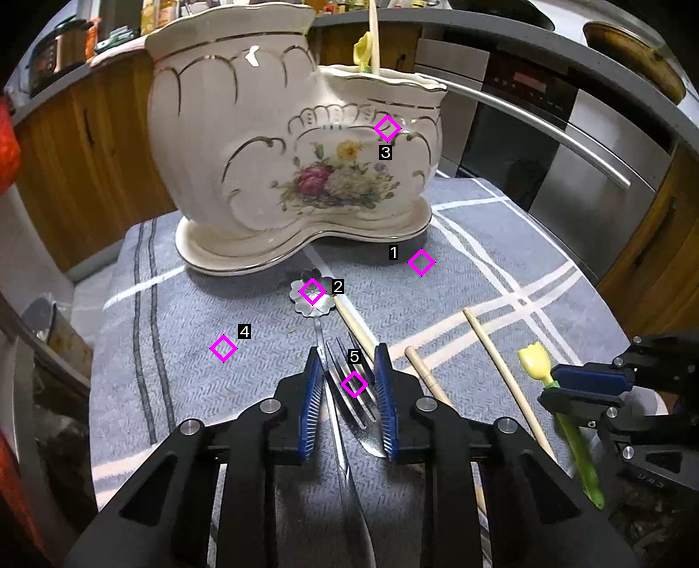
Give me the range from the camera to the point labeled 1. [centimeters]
That's 19.1 cm.
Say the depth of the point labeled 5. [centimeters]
Maybe 12.8 cm.
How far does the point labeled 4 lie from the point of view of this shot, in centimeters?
Its depth is about 13.2 cm.
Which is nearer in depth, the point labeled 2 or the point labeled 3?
The closer one is the point labeled 3.
